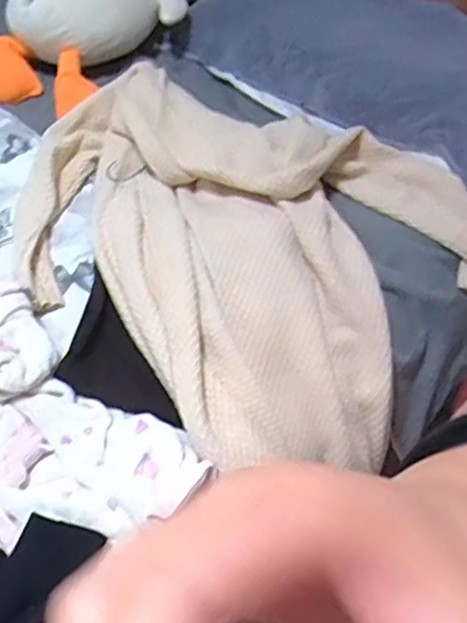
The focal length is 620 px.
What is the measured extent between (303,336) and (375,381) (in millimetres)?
129

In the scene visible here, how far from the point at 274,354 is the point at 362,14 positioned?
744 mm

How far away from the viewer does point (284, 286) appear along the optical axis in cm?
88.2

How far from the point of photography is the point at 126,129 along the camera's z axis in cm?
105.9

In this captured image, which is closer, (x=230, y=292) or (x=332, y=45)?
(x=230, y=292)

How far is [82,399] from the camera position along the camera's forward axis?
78.3cm

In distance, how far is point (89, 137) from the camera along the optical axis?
1.108 metres

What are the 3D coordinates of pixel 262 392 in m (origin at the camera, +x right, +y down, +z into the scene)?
(0.037, 0.103, 0.784)

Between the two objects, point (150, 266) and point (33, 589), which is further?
point (150, 266)

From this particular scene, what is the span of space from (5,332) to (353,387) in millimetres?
476

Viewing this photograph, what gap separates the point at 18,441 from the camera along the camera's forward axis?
2.399 ft

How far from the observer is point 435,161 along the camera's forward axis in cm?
107.6

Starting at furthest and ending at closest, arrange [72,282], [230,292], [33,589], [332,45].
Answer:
[332,45], [72,282], [230,292], [33,589]

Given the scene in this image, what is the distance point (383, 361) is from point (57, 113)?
2.486 feet

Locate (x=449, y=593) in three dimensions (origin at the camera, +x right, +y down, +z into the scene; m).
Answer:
(0.046, 0.060, 0.134)

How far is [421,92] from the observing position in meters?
1.077

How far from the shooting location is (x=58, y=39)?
1141 mm

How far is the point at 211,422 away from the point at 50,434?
0.648 ft

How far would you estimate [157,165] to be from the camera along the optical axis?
1.010 m

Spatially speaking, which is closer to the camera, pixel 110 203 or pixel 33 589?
pixel 33 589

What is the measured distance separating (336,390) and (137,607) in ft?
2.515

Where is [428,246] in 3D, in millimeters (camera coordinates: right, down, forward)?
(311, -104, 1020)

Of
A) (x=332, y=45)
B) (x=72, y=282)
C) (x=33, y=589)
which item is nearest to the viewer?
(x=33, y=589)
